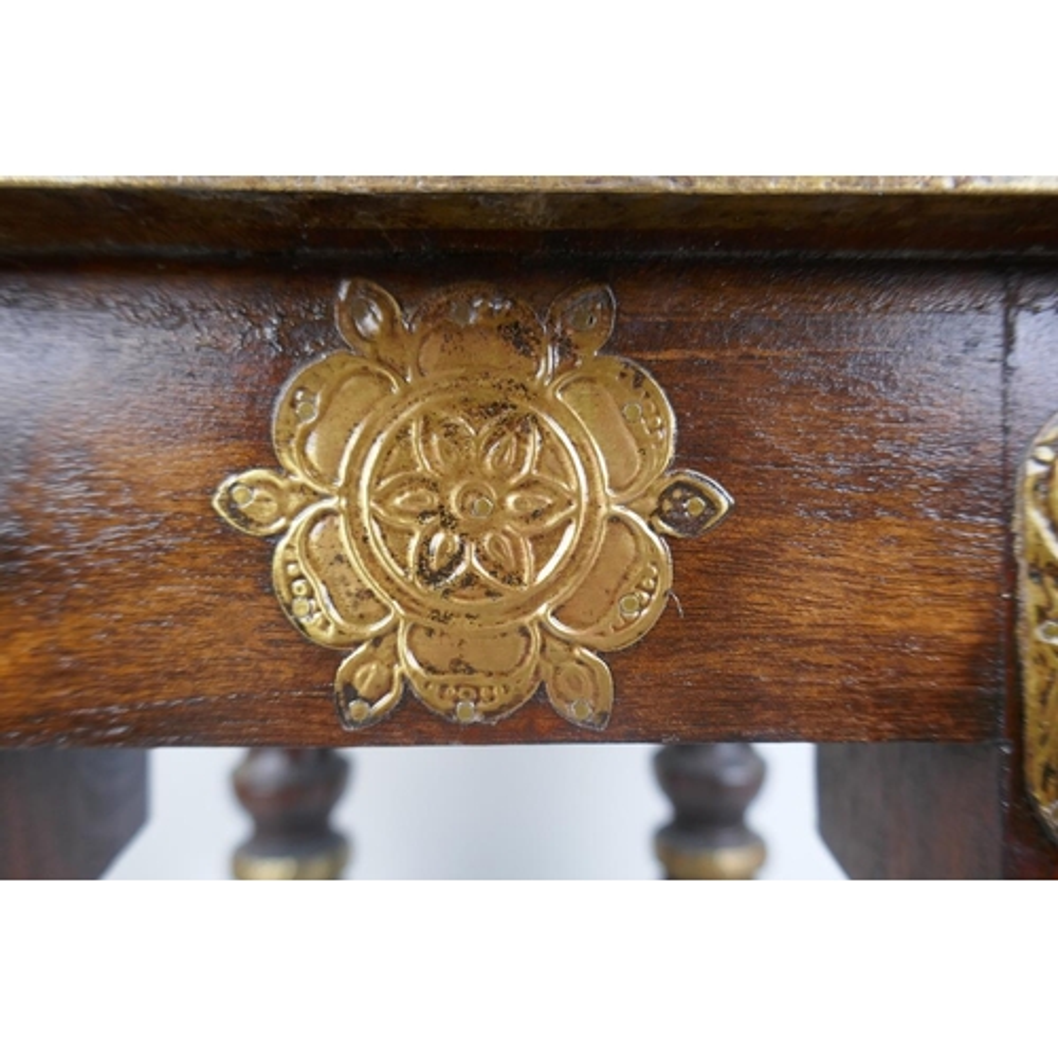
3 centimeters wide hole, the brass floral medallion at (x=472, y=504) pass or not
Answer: no
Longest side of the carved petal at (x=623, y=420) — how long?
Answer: around 1.6 centimeters
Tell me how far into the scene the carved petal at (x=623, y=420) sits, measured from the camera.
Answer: around 14.6 centimeters
